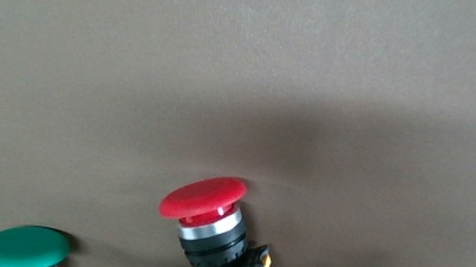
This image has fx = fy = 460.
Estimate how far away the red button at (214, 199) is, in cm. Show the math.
Actual span: about 3.7 cm
Edge pixels: (160, 213), (245, 192)
Apparent span = sqrt((245 - 160)^2 + (213 - 192)^2) = 88 px
Distance from the camera = focal length * actual span / apparent span = 460 * 3.7 / 88 = 19.3 cm
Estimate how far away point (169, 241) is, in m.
0.229
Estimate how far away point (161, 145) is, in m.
0.219
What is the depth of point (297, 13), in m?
0.204
